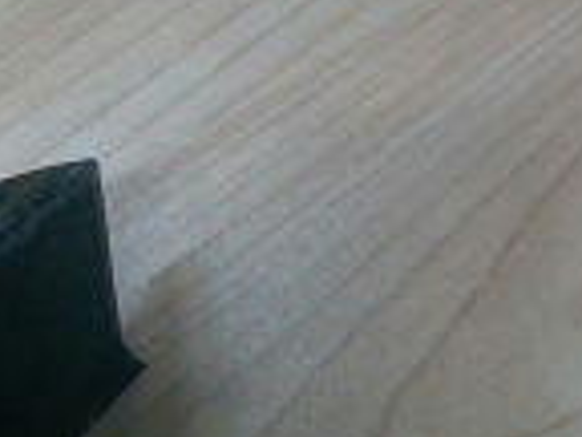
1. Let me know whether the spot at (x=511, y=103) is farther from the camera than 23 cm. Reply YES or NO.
NO.
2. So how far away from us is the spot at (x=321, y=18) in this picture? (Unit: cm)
11.6 cm.
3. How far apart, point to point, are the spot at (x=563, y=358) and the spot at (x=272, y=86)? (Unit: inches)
1.9 in.
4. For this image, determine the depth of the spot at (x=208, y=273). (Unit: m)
0.106 m.
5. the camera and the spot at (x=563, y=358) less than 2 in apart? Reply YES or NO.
NO.
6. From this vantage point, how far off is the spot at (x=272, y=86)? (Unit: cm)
11.3 cm.
